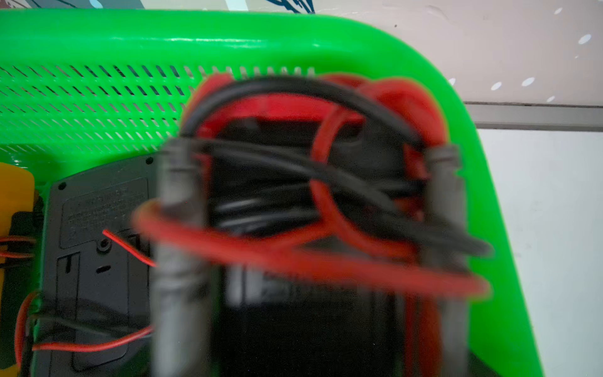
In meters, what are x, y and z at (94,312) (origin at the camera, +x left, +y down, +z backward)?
(0.114, 0.065, -0.116)

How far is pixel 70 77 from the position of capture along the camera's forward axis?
115 millimetres

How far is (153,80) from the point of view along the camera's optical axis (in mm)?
117

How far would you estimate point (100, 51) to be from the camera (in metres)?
0.105

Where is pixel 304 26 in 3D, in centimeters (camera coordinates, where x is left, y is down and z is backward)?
(-0.1, -7.2, -10.2)

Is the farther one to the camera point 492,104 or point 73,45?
point 492,104

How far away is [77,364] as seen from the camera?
108 mm

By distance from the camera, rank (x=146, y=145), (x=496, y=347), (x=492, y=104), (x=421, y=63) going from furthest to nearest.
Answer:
(x=492, y=104), (x=146, y=145), (x=421, y=63), (x=496, y=347)

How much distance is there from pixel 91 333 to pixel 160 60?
13.7 centimetres

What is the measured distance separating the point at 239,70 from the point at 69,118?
121 millimetres

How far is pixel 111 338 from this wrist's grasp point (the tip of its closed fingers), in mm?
105

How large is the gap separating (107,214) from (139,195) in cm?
2.1

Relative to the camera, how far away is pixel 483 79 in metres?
0.220

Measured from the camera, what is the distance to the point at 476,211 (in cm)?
8.2

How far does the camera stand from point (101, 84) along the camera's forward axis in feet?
0.387

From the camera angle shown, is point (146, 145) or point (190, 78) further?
point (146, 145)

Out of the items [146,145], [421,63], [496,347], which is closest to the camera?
[496,347]

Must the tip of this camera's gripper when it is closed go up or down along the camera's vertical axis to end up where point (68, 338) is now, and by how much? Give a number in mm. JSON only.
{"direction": "down", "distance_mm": 24}

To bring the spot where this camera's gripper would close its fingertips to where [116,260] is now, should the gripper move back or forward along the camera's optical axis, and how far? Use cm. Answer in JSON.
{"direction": "forward", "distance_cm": 2.9}

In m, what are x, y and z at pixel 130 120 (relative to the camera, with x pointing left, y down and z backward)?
(0.112, -0.041, -0.138)

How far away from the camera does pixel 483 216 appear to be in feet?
0.264

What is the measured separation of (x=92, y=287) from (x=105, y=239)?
0.025 meters

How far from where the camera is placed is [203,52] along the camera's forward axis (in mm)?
105

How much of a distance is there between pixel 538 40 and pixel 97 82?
34.2 cm

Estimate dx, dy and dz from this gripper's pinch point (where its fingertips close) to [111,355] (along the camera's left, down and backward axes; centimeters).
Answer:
(9.9, 3.1, -1.4)

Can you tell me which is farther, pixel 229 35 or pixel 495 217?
pixel 229 35

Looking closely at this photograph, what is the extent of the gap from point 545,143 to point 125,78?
34.0 centimetres
